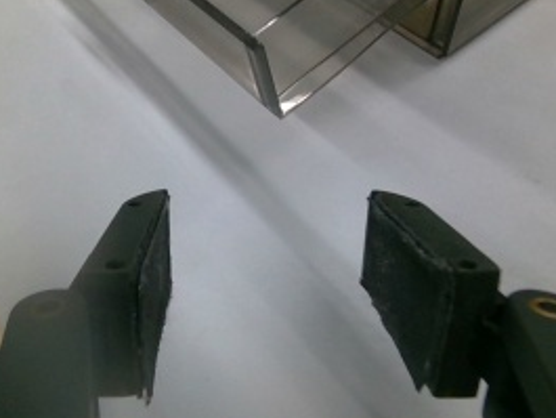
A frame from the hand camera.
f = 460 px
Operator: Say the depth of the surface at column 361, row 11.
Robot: Approximately 133 mm.
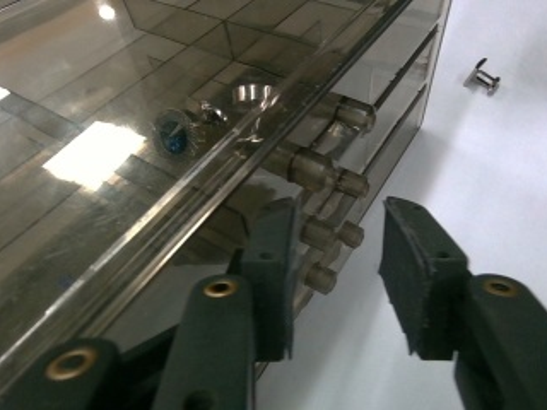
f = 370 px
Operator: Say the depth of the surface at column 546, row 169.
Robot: Approximately 200 mm.
